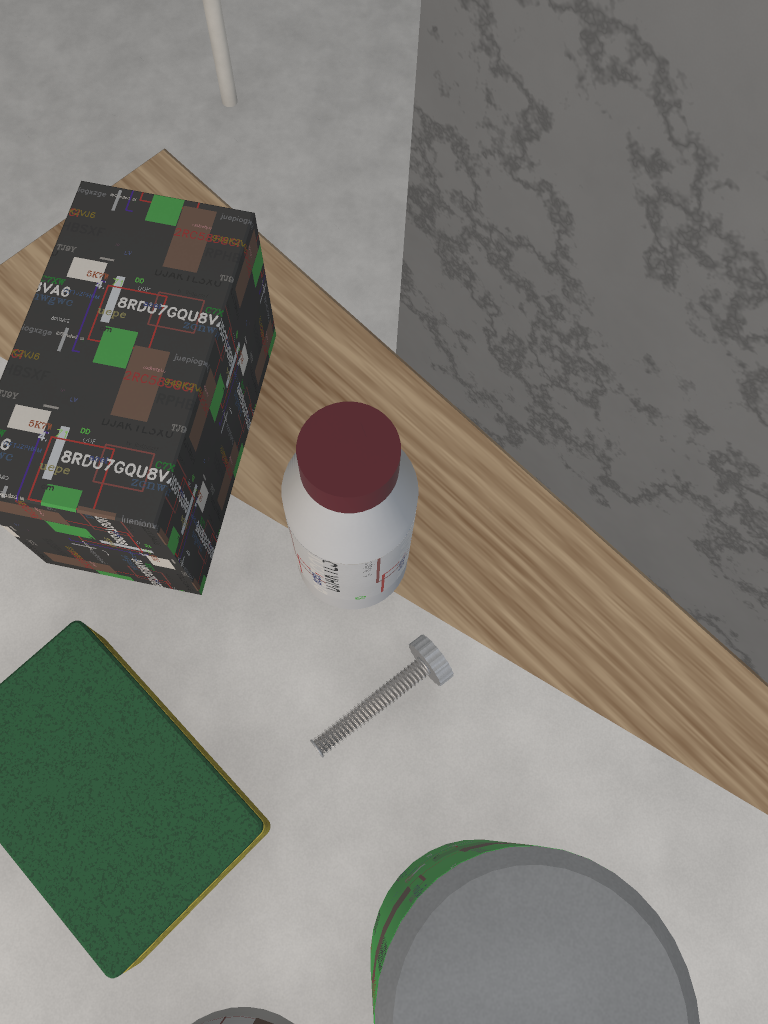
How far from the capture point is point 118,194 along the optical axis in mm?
300

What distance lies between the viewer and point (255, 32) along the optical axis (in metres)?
1.61

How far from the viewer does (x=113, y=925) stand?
26.7 centimetres

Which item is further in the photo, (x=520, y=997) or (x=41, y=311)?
(x=41, y=311)

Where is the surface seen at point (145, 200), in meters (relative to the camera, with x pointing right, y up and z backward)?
(-0.083, 0.109, -0.300)

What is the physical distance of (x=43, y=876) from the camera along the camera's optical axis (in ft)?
0.89

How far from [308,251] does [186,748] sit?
1267 mm

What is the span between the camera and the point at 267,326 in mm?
354

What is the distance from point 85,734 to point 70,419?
0.343ft

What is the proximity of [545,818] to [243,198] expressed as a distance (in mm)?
1368

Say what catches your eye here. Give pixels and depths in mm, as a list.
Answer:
- sponge [112, 800]: 280 mm
- bottle [350, 505]: 246 mm

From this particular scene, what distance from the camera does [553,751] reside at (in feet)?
1.04

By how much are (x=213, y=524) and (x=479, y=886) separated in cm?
17.7

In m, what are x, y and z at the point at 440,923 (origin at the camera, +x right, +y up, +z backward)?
(0.013, -0.094, -0.197)

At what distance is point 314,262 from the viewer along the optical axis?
1.43 meters

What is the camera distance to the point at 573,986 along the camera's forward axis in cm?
19.3

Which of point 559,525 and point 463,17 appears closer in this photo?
point 559,525

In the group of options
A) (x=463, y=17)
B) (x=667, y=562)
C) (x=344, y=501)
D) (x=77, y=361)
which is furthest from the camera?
(x=667, y=562)
